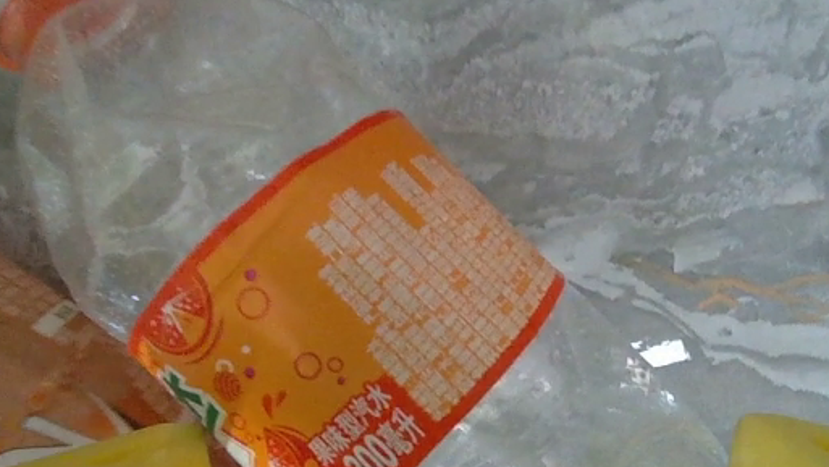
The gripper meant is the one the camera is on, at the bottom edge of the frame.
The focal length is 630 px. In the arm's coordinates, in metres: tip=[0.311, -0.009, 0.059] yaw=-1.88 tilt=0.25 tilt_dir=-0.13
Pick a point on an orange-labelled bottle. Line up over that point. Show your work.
Orange-labelled bottle: pixel (349, 325)
Spot straight below the gripper: (477, 326)
Error right in the image ≈ -0.014 m
Error up in the image ≈ 0.022 m
Image right, in the arm's axes = (cos(yaw), sin(yaw)) = (cos(-1.88), sin(-1.88)) = (-0.304, -0.953)
Image up, in the arm's axes = (-sin(yaw), cos(yaw)) = (0.953, -0.304)
Move = error right · image right + error up · image up = -0.014 · (-0.304, -0.953) + 0.022 · (0.953, -0.304) = (0.025, 0.007) m
Goal = tip + move = (0.311, -0.009) + (0.025, 0.007) = (0.336, -0.002) m
Length of the move = √(0.025² + 0.007²) = 0.026 m
Lined up already (within 0.02 m)? 0.026 ≥ 0.02, so no
